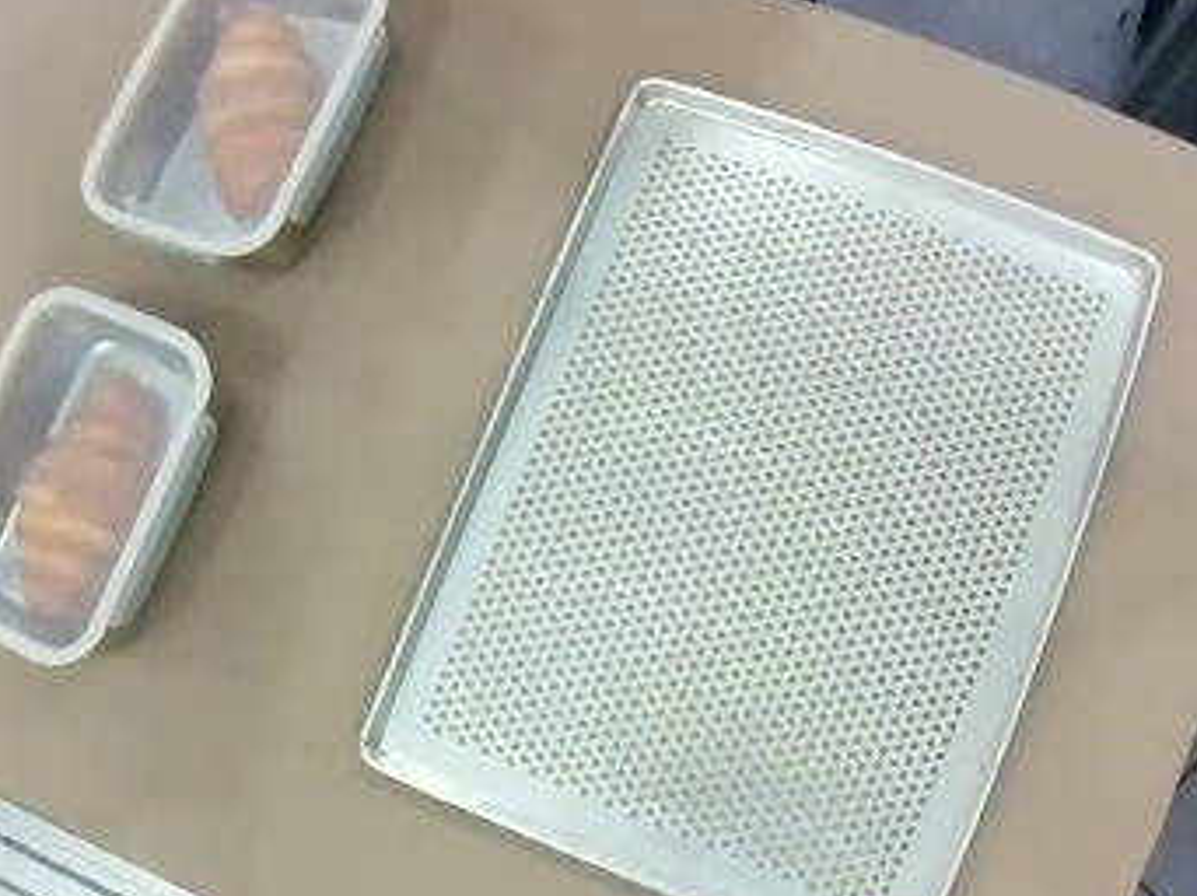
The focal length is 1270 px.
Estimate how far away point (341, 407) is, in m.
0.688
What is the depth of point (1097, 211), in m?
0.627
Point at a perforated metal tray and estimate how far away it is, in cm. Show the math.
Position in the image: (775, 491)
Endpoints: (499, 406), (1049, 633)
Span in the image = sqrt((1049 - 499)^2 + (633 - 406)^2) = 595 px
Physical span: about 31.0 cm
Distance = focal length * physical span / span in the image = 1270 * 31.0 / 595 = 66.2 cm
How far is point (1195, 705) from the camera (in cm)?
59.6
